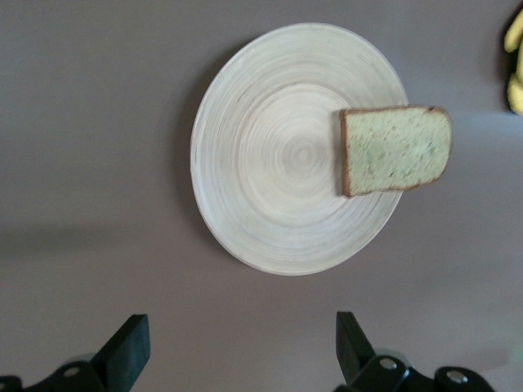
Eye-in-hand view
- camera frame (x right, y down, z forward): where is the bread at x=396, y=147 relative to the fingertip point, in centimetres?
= (18.4, -13.1, 24.9)
